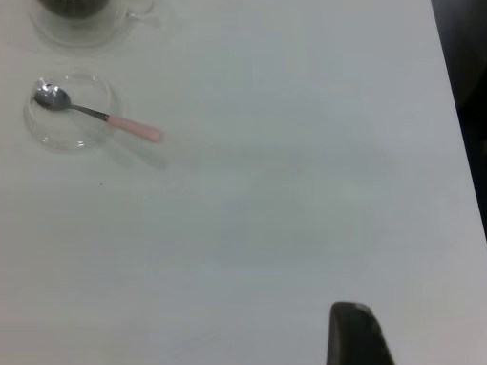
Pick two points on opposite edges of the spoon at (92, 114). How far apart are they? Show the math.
Physical size ≈ 12.8 cm
Opposite edges: (36, 91), (158, 142)
Size in the image = √((158 − 36)² + (142 − 91)²) = 132 px
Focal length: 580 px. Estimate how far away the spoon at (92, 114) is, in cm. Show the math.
Depth = focal length × physical size ÷ size in the image = 580 × 12.8 ÷ 132 = 56.2 cm
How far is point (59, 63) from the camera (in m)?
0.577
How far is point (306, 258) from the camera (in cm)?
49.4
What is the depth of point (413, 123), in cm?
56.7
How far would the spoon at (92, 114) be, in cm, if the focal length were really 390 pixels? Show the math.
Depth = focal length × physical size ÷ size in the image = 390 × 12.8 ÷ 132 = 37.8 cm
